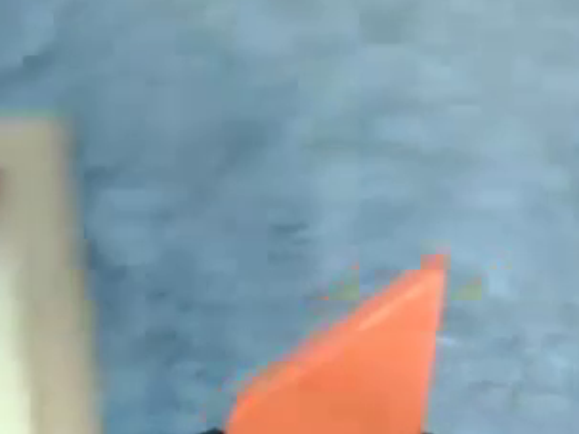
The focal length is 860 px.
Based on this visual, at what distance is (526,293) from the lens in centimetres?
15.8

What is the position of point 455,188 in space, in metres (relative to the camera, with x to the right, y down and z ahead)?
(0.031, -0.005, 0.159)

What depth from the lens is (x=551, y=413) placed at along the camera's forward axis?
158 mm

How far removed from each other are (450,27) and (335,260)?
0.05 meters

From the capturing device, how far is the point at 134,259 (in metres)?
0.17

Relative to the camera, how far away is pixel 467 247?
0.521 feet

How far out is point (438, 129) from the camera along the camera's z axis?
159 mm

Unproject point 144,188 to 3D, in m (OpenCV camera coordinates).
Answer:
(-0.028, -0.005, 0.169)

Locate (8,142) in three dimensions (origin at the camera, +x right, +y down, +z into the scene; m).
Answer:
(-0.051, -0.013, 0.164)

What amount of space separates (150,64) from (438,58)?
0.176ft

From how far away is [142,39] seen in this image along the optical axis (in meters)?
0.17

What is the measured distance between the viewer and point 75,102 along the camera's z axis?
0.557ft

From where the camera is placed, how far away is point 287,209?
0.16 metres

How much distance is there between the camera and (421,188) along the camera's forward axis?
6.29 inches

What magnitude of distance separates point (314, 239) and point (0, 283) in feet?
0.20

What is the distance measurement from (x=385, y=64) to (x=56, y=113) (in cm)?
6.3

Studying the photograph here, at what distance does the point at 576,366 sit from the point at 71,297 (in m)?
0.10

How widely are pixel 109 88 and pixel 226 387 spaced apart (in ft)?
0.20
